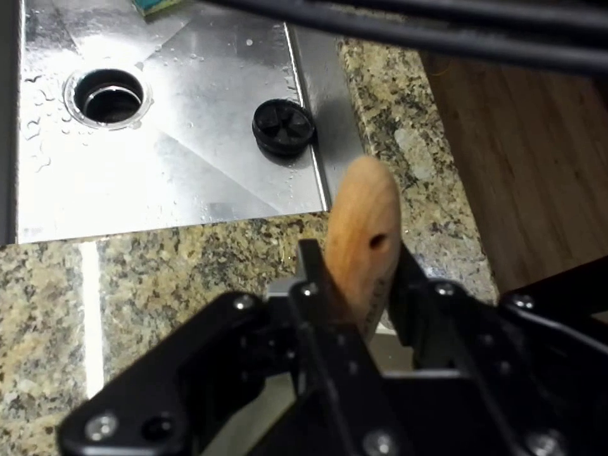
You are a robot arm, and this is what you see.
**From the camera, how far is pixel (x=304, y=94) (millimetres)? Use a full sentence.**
The z-distance from the camera to pixel (x=304, y=94) is 676 millimetres.

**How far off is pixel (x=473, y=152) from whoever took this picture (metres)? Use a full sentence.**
The distance from the camera to pixel (x=473, y=152) is 1.617 metres.

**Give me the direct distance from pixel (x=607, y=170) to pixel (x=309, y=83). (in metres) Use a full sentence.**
The straight-line distance between pixel (x=607, y=170) and pixel (x=309, y=83) is 1.473 metres.

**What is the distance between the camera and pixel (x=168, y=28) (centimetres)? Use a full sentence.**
Along the camera's viewing axis, pixel (x=168, y=28) is 67.7 centimetres out.

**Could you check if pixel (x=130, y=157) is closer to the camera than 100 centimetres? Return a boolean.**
true

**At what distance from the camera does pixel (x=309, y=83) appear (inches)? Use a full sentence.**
From where the picture was taken, pixel (x=309, y=83) is about 26.2 inches away.

